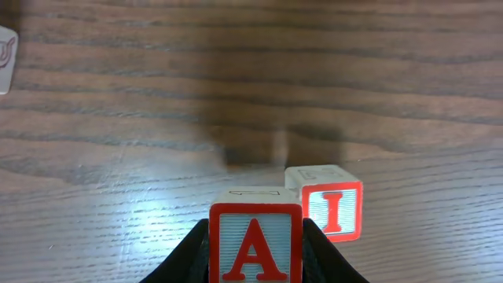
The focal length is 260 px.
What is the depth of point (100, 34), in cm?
12.1
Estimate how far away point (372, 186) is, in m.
0.15
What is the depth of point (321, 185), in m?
0.12
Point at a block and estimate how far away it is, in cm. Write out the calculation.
Location: (255, 212)
Edge pixels: (209, 235), (301, 235)
Apparent size = 301 − 209 = 92 px
Physical size ≈ 2.9 cm
Depth = focal length × physical size / apparent size = 260 × 2.9 / 92 = 8.2 cm
